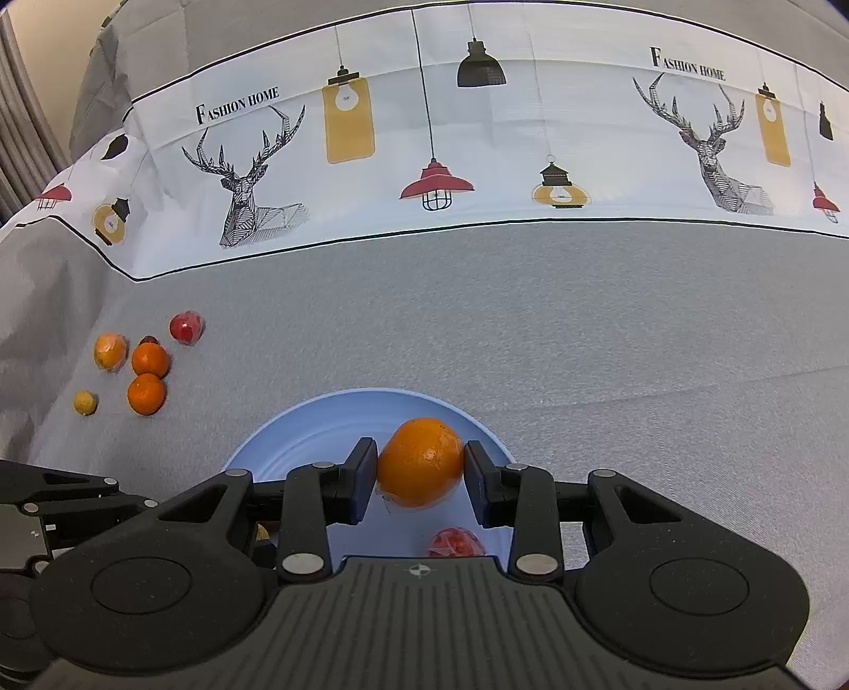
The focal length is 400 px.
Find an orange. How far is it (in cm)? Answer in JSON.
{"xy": [419, 465], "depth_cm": 13.5}
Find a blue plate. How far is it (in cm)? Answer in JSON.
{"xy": [322, 427], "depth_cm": 25.3}
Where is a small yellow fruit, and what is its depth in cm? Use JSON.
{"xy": [84, 398], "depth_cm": 29.6}
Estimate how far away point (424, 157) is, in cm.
42.5
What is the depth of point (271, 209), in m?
0.452
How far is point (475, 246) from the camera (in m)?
0.363
